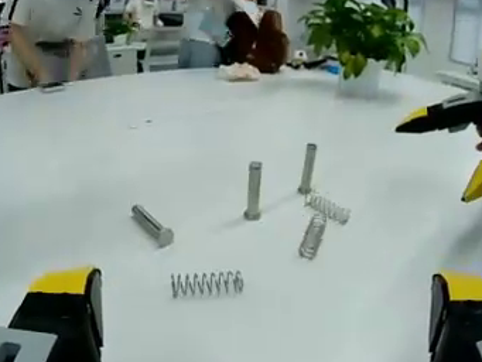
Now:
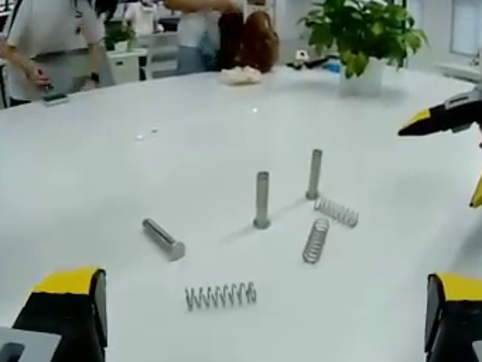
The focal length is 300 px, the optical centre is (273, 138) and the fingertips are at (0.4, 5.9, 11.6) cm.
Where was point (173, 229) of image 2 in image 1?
[162, 216]
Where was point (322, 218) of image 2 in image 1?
[316, 213]
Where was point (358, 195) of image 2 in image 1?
[351, 193]
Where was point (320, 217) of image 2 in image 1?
[313, 212]
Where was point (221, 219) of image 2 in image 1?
[211, 209]
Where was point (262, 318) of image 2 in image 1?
[252, 309]
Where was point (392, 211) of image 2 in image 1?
[385, 209]
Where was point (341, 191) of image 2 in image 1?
[333, 188]
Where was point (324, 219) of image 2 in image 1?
[318, 215]
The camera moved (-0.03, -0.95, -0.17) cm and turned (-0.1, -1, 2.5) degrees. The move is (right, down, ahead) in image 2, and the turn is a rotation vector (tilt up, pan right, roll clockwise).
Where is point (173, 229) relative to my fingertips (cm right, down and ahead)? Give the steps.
Same point in image 1: (162, 216)
Lens distortion: too large to triangulate
Depth ≈ 27.7 cm
Right of the camera ≈ -9.9 cm
Down from the camera ≈ 9.1 cm
From the fingertips = (right, down, depth) - fingertips = (-9.9, 9.1, 27.7) - (0.4, 5.9, 11.6) = (-10.3, 3.2, 16.1) cm
Between the fingers? no
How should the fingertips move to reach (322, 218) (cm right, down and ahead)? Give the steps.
Same point in image 1: (316, 213)
Lens distortion: small
Without the rotation = (316, 213) rotated by (0.1, 1, -2.5) degrees = (325, 211)
Shift in y = 211 - 218 = -7 px, too small to triangulate
Depth ≈ 30.4 cm
Right of the camera ≈ 5.2 cm
Down from the camera ≈ 8.4 cm
From the fingertips = (right, down, depth) - fingertips = (5.2, 8.4, 30.4) - (0.4, 5.9, 11.6) = (4.8, 2.5, 18.8) cm
Between the fingers? no
